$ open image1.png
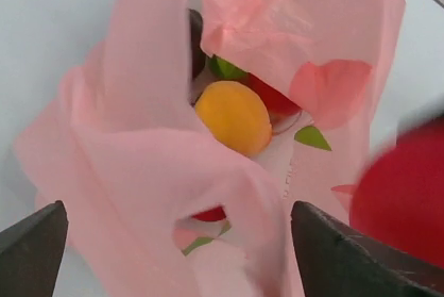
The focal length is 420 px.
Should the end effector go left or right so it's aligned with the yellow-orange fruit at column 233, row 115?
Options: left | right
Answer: right
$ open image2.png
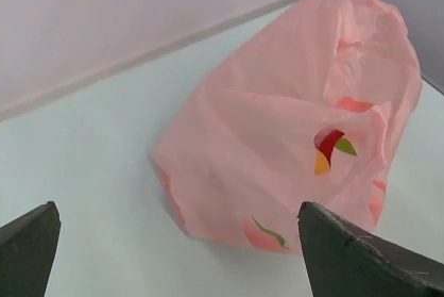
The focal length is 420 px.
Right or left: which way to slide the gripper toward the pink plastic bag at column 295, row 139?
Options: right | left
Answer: right
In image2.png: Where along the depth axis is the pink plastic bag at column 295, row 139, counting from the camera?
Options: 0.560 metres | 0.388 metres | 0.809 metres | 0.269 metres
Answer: 0.388 metres
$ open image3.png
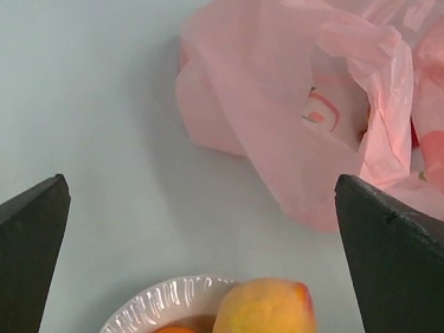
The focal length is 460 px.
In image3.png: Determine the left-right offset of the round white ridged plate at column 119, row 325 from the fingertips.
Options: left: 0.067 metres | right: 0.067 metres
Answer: left: 0.067 metres
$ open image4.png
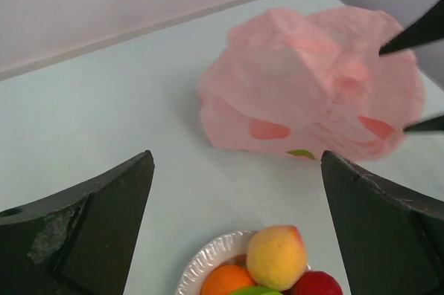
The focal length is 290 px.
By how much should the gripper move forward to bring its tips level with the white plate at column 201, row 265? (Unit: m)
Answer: 0.022 metres
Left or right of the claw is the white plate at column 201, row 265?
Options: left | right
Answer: left
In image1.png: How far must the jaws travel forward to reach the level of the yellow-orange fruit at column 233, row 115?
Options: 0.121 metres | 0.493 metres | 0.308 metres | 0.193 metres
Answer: 0.193 metres
